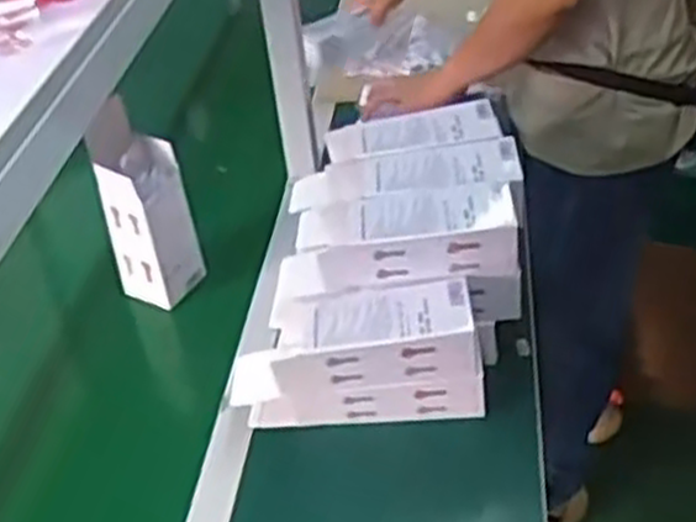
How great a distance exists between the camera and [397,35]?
143.5cm

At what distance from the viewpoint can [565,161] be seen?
1.285 m

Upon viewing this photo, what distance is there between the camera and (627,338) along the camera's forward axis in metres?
1.646

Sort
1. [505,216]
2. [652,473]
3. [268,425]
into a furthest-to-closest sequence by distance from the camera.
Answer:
[652,473] > [268,425] > [505,216]

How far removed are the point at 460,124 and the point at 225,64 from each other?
924 mm

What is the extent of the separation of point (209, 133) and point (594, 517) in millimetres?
1006

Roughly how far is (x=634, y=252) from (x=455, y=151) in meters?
0.698

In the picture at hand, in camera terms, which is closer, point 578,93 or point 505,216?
point 505,216

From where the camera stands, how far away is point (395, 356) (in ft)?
2.952

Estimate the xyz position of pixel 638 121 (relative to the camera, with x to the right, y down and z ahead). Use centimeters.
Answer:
(38.6, -18.4, 120.0)

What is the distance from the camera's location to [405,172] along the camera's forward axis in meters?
0.979

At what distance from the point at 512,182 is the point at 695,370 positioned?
0.965 meters

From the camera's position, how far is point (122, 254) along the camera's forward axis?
3.717 feet

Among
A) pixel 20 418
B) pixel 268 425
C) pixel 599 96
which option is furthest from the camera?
pixel 20 418

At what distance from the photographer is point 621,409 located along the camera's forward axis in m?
1.707

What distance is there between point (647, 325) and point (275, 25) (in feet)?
2.909

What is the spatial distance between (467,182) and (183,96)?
2.943ft

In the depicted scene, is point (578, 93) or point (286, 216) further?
point (578, 93)

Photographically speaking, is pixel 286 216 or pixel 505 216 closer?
pixel 505 216

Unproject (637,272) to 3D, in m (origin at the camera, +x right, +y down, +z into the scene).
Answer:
(0.499, 0.020, 1.577)

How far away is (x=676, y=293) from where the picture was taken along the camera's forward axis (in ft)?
5.322

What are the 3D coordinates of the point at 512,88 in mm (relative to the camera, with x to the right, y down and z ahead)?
(226, -237, 1257)

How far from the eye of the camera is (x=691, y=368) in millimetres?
1700
